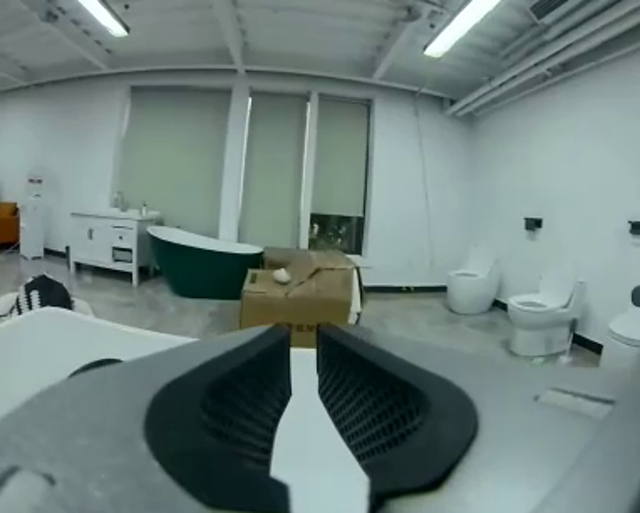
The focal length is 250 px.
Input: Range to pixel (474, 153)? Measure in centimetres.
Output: Its depth is about 319.5 centimetres.
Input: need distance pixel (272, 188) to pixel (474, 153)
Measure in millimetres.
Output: Around 2961 millimetres.
